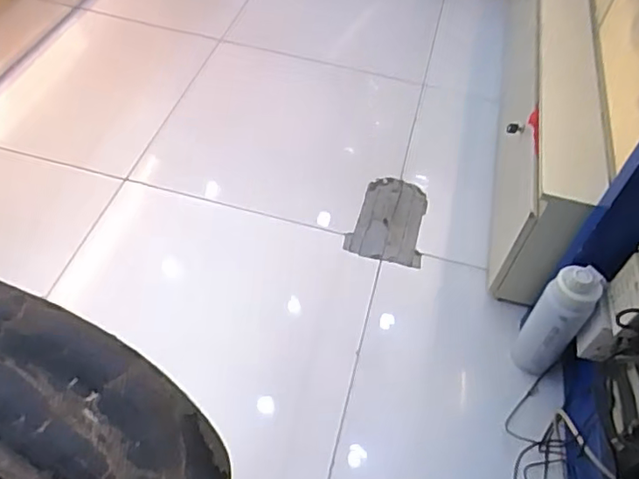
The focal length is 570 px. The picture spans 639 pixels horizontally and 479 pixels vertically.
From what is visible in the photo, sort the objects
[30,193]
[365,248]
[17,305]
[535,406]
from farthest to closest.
[30,193] > [365,248] > [535,406] > [17,305]

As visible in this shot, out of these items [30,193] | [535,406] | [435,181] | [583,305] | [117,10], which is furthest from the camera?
[435,181]

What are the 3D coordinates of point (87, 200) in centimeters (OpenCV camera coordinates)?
(-55.3, -9.3, 136.9)

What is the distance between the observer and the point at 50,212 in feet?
4.558

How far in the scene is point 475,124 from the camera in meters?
1.874

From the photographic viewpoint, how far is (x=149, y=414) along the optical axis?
0.881 ft

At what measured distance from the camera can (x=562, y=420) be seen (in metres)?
0.996

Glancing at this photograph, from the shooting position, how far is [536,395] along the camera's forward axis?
1.068 metres

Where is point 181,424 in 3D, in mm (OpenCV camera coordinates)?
(-66, 88, 274)

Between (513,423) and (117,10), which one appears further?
(117,10)

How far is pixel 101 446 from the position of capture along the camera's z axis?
25.5 cm

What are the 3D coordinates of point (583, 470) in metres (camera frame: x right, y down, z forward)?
(0.398, 0.348, 0.865)

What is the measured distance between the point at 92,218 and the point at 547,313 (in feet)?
3.414

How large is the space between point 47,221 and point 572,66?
1.406 meters

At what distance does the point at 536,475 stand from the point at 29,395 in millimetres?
922

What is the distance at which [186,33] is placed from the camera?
1.735 m

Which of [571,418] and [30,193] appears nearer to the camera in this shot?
[571,418]

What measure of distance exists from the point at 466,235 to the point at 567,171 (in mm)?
522

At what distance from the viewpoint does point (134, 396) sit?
27.0cm

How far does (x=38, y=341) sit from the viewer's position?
0.278 meters

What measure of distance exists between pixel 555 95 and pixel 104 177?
3.902ft

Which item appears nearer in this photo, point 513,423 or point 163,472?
point 163,472
